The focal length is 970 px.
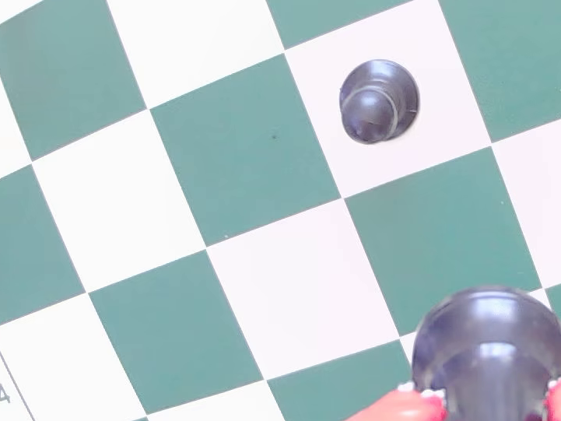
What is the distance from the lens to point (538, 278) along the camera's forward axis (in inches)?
8.92

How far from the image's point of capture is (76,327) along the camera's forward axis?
25.4 centimetres

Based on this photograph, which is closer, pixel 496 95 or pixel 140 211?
pixel 496 95

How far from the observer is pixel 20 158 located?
24.4cm

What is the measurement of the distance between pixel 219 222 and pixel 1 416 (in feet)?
0.316

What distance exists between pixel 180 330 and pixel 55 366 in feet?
0.136

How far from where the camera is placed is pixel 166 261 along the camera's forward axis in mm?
244

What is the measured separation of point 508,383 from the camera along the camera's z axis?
0.354 feet

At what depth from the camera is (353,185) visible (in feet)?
0.752

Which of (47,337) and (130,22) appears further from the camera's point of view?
(47,337)

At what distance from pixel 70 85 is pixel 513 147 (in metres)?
0.111

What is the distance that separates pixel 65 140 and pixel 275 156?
56 mm

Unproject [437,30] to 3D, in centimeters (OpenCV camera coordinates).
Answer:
(3.5, -4.1, 21.6)

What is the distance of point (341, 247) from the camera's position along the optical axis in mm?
234

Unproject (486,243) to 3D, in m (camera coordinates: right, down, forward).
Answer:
(0.049, 0.008, 0.227)

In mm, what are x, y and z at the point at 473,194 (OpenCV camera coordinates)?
(45, -4, 224)

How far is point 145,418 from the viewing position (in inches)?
10.12

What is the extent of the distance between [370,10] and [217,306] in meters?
0.084

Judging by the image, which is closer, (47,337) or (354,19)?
(354,19)

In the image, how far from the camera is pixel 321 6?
0.721 ft

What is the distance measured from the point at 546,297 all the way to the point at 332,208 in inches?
2.22
